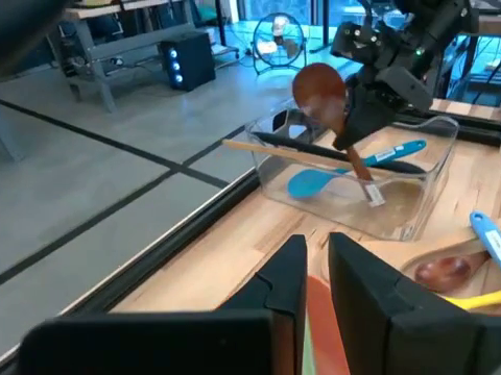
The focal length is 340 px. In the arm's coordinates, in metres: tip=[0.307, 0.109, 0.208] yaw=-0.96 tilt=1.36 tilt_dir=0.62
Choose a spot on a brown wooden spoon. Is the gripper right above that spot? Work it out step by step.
Brown wooden spoon: at (444, 274)
Spot straight below the gripper: below the picture
Offset right in the picture ~ 0.145 m
Offset up in the picture ~ 0.174 m
Picture right, in the arm's axes = (cos(yaw), sin(yaw)) = (cos(-0.96), sin(-0.96)) = (0.574, -0.819)
Picture up, in the arm's axes = (-sin(yaw), cos(yaw)) = (0.819, 0.574)
Move = offset right * picture right + offset up * picture up = 0.145 * (0.574, -0.819) + 0.174 * (0.819, 0.574) = (0.226, -0.019) m
New position = tip + move = (0.307, 0.109) + (0.226, -0.019) = (0.533, 0.090) m
Distance to move = sqrt(0.226**2 + (-0.019)**2) = 0.227 m
Lined up (within 0.02 m)? 0.227 >= 0.02, so no
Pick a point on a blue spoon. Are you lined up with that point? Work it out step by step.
Blue spoon: at (309, 181)
Spot straight below the gripper: below the picture
Offset right in the picture ~ 0.010 m
Offset up in the picture ~ 0.335 m
Picture right, in the arm's axes = (cos(yaw), sin(yaw)) = (cos(-0.96), sin(-0.96)) = (0.574, -0.819)
Picture up, in the arm's axes = (-sin(yaw), cos(yaw)) = (0.819, 0.574)
Move = offset right * picture right + offset up * picture up = 0.010 * (0.574, -0.819) + 0.335 * (0.819, 0.574) = (0.280, 0.184) m
New position = tip + move = (0.307, 0.109) + (0.280, 0.184) = (0.587, 0.293) m
Distance to move = sqrt(0.280**2 + 0.184**2) = 0.335 m
Lined up (within 0.02 m)? 0.335 >= 0.02, so no
